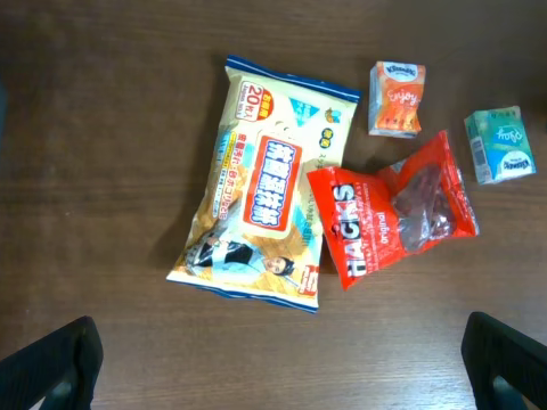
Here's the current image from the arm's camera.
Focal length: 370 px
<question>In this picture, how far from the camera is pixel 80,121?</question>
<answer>0.363 meters</answer>
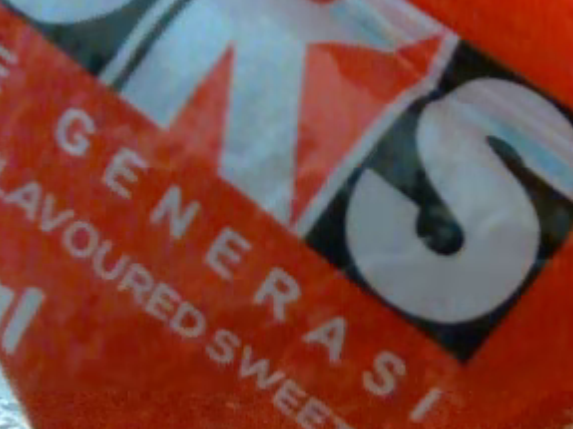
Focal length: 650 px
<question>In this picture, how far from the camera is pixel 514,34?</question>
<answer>0.073 meters</answer>
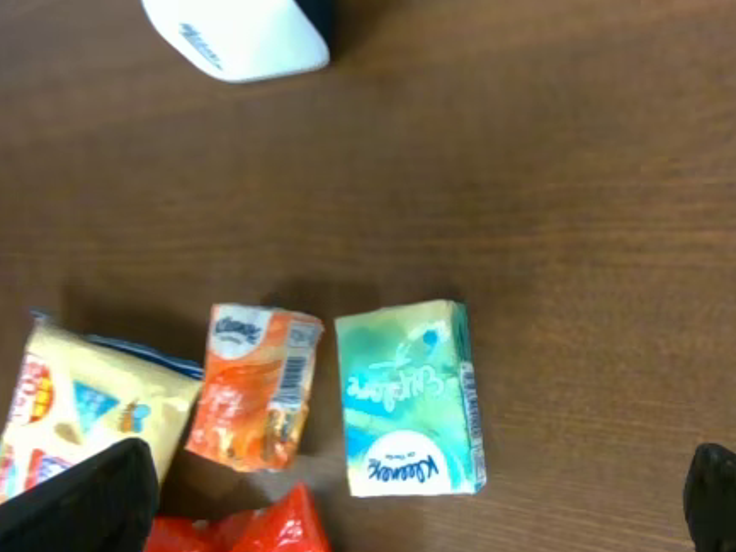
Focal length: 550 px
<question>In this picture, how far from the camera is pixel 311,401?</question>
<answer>0.275 meters</answer>
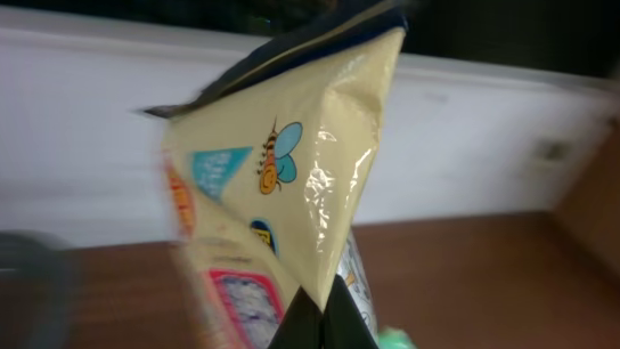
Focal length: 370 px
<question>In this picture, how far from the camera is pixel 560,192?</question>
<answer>1.050 meters</answer>
